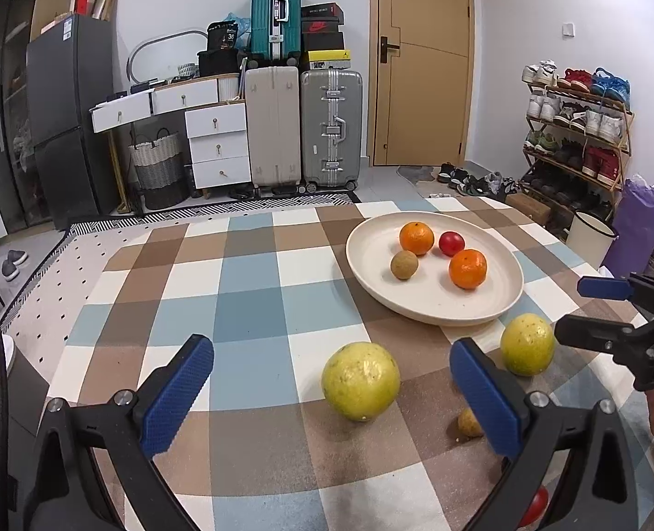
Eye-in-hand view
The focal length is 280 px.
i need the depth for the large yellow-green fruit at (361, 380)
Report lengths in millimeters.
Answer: about 148 mm
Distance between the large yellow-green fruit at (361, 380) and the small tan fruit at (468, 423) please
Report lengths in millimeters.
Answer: about 79 mm
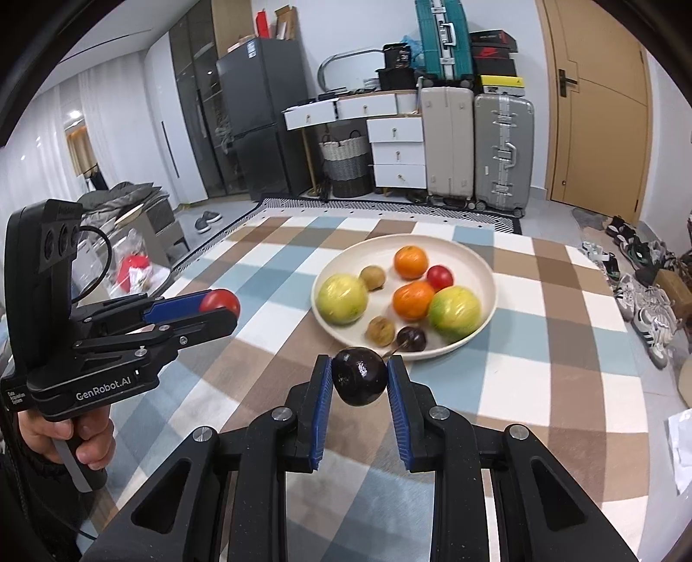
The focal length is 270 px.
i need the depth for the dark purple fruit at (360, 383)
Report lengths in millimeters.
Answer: about 110 mm
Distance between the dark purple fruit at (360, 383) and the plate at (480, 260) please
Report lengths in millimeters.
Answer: about 237 mm
